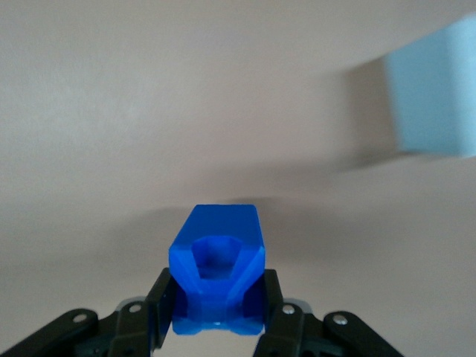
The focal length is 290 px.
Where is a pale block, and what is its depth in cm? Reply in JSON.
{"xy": [435, 97], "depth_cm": 21.5}
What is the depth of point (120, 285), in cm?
27.5
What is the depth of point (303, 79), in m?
0.258
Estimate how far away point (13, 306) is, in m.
0.271
